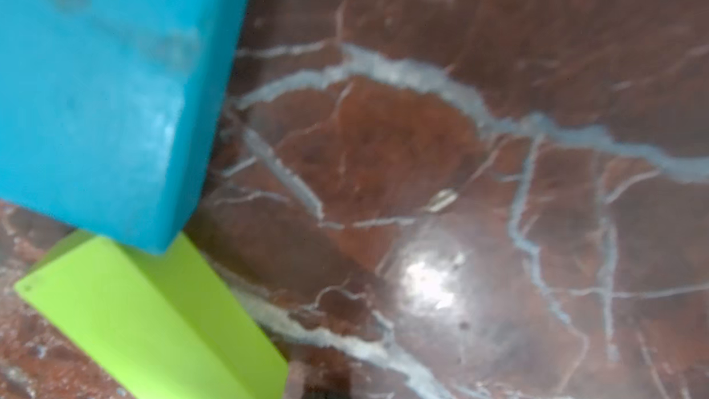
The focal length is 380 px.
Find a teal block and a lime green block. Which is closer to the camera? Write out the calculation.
Teal block: at (90, 31), depth ≈ 4.3 cm
Lime green block: at (148, 339), depth ≈ 7.0 cm
Compare the depths: 4.3 < 7.0
Closer: teal block
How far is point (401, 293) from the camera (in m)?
0.077
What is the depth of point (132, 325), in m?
0.069
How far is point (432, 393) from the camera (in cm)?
9.1
